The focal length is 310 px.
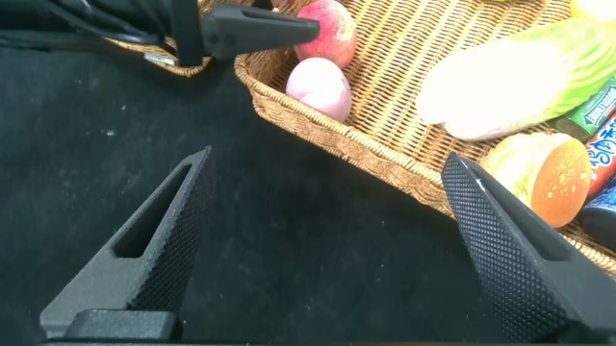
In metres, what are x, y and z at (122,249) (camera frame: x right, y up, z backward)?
(-0.048, -0.019, -0.082)

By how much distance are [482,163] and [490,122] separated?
0.035 metres

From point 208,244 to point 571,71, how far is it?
0.348m

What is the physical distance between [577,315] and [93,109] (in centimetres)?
46.4

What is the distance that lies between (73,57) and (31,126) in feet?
0.349

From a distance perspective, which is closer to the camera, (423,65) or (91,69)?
(423,65)

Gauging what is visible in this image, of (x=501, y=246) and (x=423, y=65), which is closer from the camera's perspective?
(x=501, y=246)

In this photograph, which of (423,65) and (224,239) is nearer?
(224,239)

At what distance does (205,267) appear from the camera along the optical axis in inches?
12.06

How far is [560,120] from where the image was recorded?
0.939ft

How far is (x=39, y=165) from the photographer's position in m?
0.365

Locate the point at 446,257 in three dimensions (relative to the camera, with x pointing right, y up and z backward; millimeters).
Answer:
(127, -73, -281)

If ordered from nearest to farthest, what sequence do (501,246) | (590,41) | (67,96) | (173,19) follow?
(501,246) → (173,19) → (590,41) → (67,96)

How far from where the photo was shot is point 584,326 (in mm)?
64

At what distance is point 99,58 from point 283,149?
28.8cm

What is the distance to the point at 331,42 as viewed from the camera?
29.7 cm

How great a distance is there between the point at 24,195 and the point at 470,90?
477mm

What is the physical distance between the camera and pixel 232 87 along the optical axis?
37.1 cm

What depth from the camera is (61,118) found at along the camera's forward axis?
15.08 inches

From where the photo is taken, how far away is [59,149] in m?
0.369

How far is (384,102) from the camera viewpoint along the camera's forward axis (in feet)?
1.097

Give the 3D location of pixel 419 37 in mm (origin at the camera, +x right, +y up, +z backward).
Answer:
(129, 158, -353)

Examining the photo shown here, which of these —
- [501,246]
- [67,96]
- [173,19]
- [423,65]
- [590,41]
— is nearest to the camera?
[501,246]
